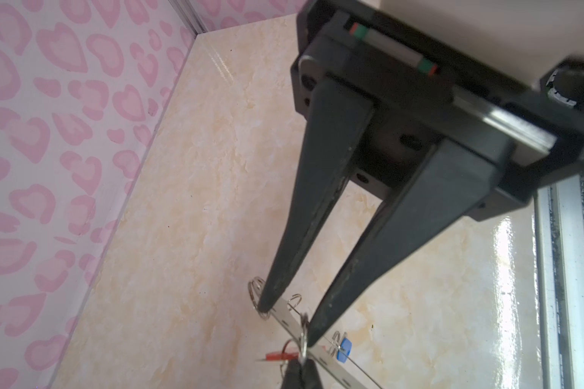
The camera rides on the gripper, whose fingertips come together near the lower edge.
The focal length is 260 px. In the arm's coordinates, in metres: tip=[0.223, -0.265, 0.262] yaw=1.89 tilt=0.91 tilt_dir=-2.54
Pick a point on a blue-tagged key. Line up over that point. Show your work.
Blue-tagged key: at (343, 351)
Where the gripper would land: (364, 350)
Offset right in the picture ≈ -0.027 m
Offset up in the picture ≈ -0.002 m
Picture right, in the arm's axes = (cos(yaw), sin(yaw)) = (cos(1.89), sin(1.89)) = (-0.314, 0.949)
Picture up, in the arm's axes = (-sin(yaw), cos(yaw)) = (-0.949, -0.314)
Move = offset right × picture right + offset up × picture up = -0.027 × (-0.314, 0.949) + (-0.002) × (-0.949, -0.314) = (0.010, -0.025) m
New position = tip + move = (0.223, -0.265) + (0.010, -0.025) = (0.233, -0.290) m
Length of the move = √(0.010² + (-0.025)²) = 0.027 m
Lined up to begin with (within 0.02 m)? 0.027 ≥ 0.02, so no
